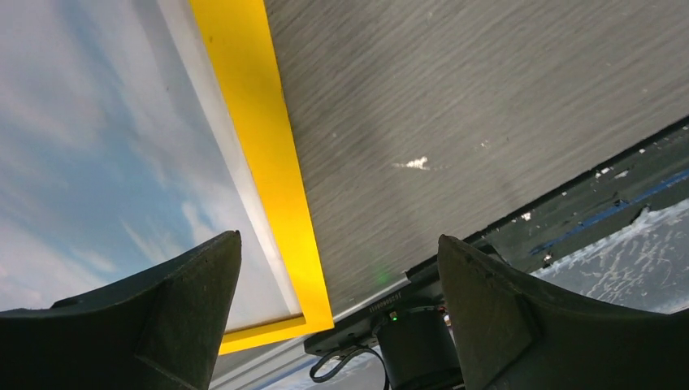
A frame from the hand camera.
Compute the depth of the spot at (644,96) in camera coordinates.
Maybe 7.6 in.
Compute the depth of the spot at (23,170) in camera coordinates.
Maybe 5.3 in.
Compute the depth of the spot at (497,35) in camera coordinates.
Maybe 5.8 in.
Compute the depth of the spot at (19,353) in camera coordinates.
Maybe 2.0 in.
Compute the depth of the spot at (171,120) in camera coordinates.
Maybe 5.2 in.
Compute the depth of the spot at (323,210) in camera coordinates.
Maybe 8.1 in.
